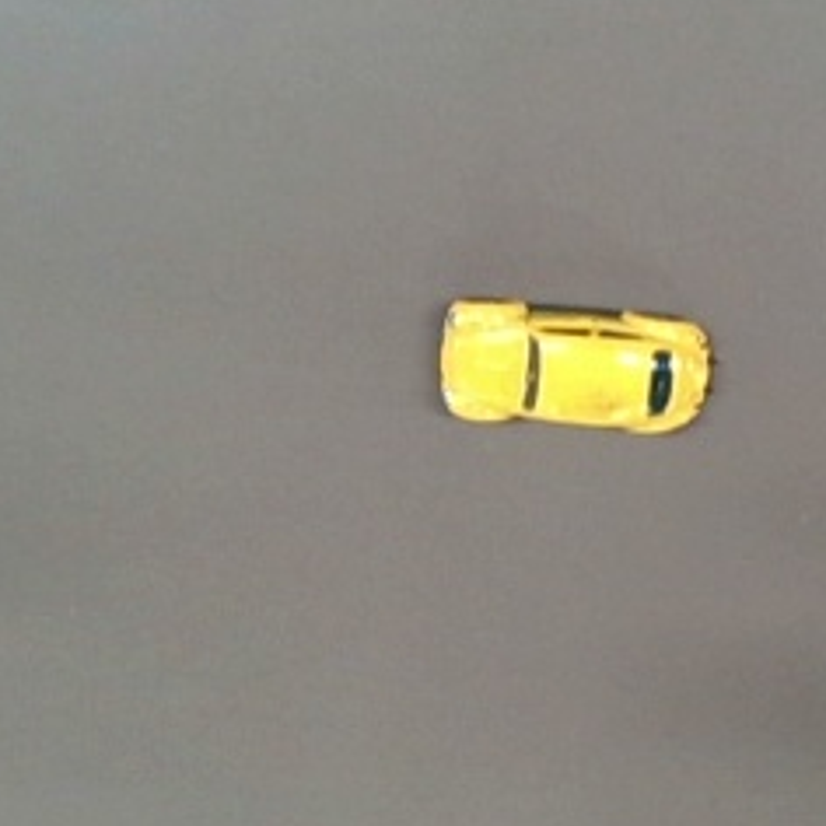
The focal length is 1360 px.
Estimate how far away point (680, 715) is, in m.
0.589
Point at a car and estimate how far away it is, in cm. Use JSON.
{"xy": [575, 362], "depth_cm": 52.0}
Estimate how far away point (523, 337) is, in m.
0.524
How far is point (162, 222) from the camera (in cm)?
54.5
